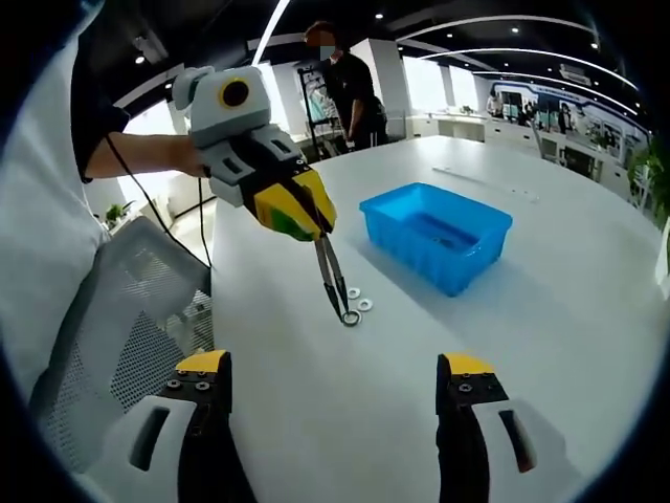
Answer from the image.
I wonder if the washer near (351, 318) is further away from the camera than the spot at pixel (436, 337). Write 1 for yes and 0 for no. 1
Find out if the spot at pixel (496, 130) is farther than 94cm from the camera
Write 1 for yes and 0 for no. 1
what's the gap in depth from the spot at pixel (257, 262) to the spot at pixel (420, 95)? About 336.7cm
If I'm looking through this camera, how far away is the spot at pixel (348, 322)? About 20.2cm
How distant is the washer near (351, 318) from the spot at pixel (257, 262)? About 18.2cm
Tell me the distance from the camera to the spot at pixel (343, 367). About 16.4cm
